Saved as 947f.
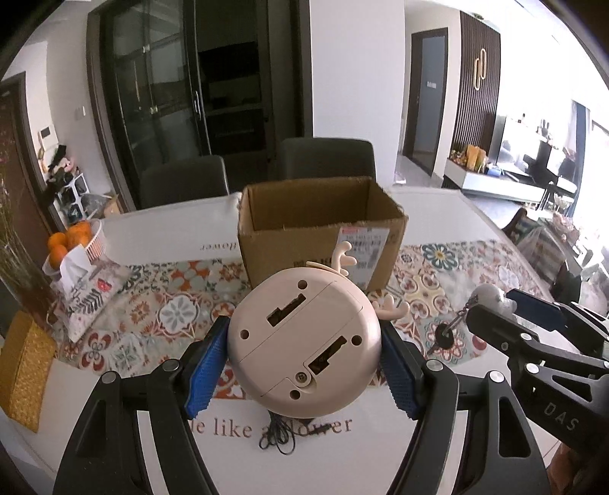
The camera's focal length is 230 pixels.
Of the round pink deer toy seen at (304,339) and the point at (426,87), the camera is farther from the point at (426,87).
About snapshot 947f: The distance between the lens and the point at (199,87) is 43.4 in.
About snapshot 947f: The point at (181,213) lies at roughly 25.4 in from the camera.
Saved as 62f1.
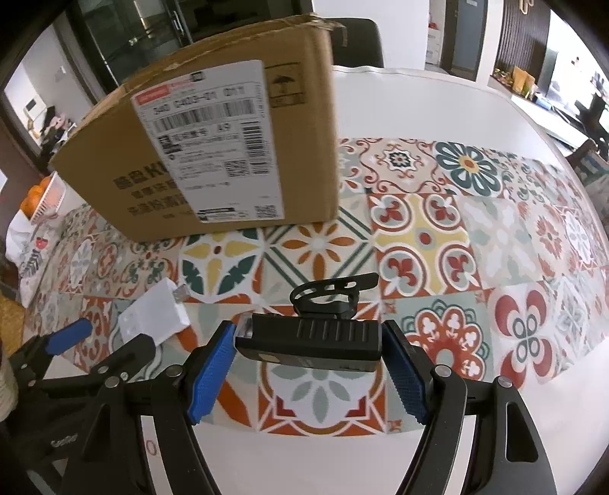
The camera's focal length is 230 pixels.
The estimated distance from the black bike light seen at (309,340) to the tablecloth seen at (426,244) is 5.3 in.
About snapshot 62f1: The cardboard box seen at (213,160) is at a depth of 5.0 in.
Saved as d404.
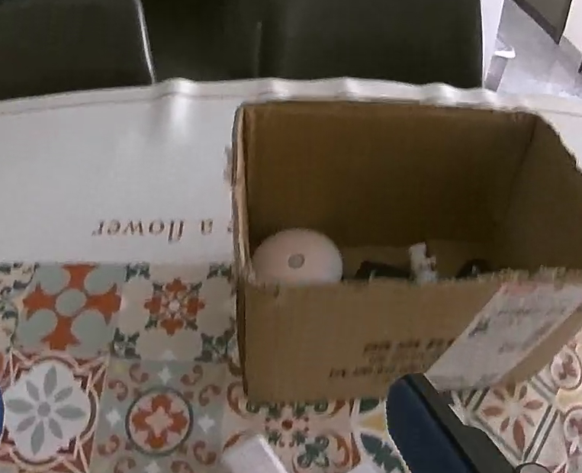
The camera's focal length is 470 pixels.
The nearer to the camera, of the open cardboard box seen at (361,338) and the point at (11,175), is the open cardboard box seen at (361,338).
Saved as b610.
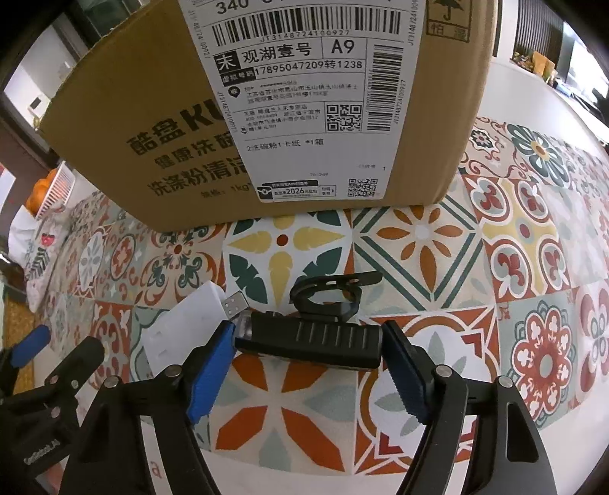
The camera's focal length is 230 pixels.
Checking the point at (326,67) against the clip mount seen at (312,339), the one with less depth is the point at (326,67).
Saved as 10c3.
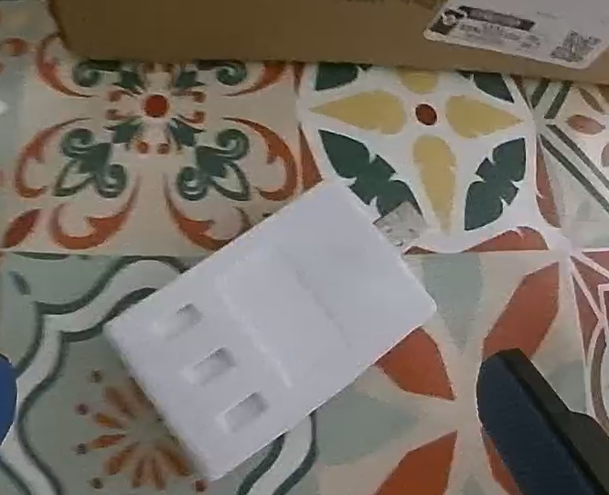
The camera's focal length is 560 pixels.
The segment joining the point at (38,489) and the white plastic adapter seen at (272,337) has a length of 3.1 in.
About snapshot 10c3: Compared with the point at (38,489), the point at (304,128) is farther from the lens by 1.9 in.
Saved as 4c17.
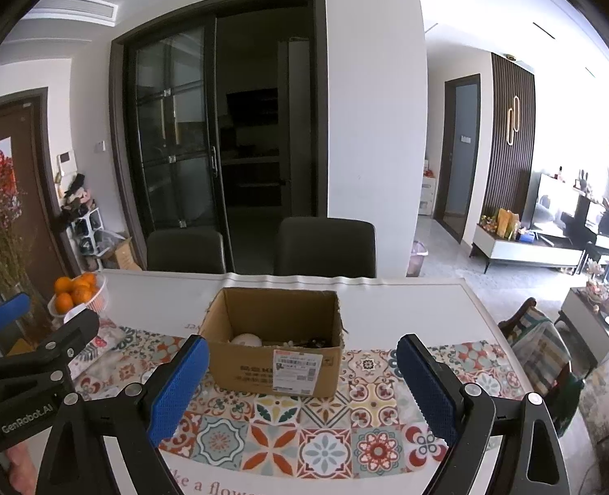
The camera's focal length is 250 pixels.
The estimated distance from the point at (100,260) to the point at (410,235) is 97.0 in.
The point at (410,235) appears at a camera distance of 63.5 in.
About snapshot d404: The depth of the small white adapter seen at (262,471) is 10.0 in.
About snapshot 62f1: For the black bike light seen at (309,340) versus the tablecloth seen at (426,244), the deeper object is the tablecloth.
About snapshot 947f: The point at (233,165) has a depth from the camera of 110.2 in.
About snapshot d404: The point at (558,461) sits 11.8 in from the camera.
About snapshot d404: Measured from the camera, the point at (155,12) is 93.8 in away.
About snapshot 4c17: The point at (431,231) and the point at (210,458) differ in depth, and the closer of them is the point at (210,458).
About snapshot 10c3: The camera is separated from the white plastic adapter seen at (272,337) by 5.5 in.
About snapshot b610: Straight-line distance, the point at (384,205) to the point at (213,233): 5.0 in.
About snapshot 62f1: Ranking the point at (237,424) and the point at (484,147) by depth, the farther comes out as the point at (484,147).
